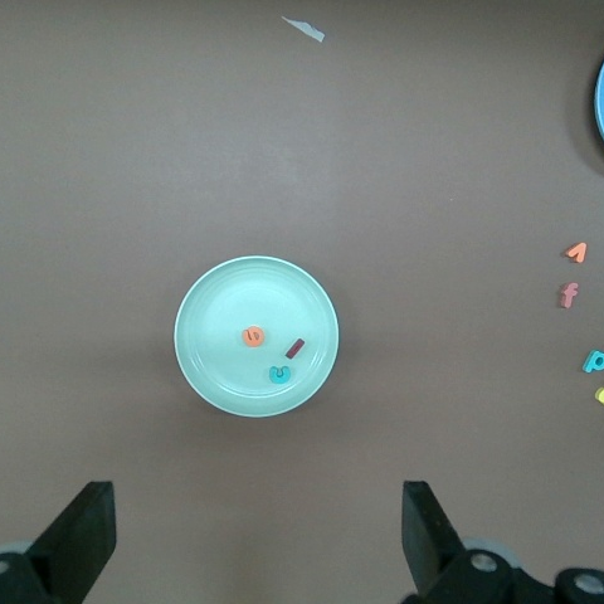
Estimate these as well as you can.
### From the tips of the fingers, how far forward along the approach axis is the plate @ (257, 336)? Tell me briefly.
Something like 447 mm.

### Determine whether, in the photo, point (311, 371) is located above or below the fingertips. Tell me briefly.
In the photo, point (311, 371) is above the fingertips.

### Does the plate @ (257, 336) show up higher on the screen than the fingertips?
Yes.

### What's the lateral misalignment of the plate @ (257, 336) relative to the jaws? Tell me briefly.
Probably 32 mm to the left.

